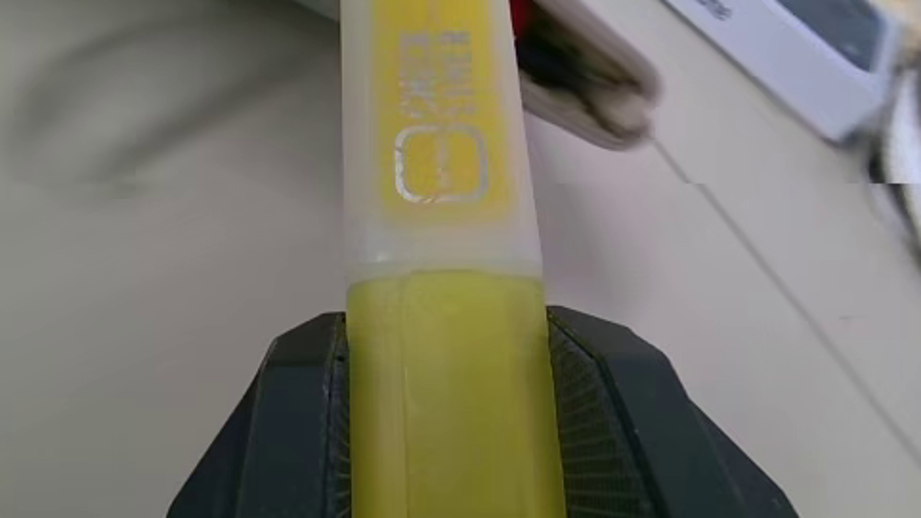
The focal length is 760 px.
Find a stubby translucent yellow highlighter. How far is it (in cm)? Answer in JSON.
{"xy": [453, 438], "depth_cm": 8.3}
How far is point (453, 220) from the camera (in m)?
0.094
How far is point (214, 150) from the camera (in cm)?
17.9
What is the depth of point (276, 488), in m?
0.064
